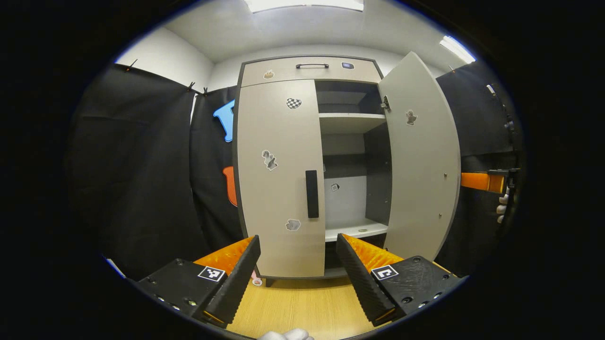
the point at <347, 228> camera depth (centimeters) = 56.7
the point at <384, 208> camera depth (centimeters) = 50.9
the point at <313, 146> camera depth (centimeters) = 41.1
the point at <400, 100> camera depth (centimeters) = 30.6
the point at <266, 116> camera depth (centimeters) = 41.0
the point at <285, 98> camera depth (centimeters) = 40.7
